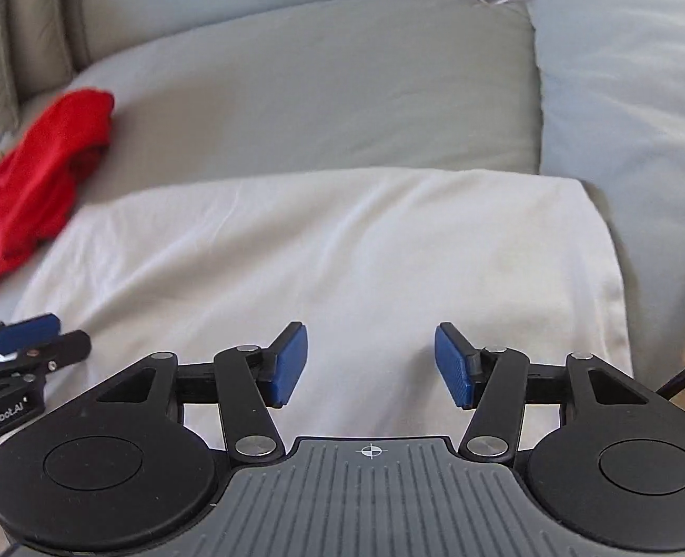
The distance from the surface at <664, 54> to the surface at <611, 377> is 21 centimeters.
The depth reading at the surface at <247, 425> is 7 centimeters.
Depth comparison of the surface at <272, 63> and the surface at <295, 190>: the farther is the surface at <272, 63>.
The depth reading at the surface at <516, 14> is 27 centimeters.
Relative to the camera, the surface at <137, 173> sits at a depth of 28 centimeters.
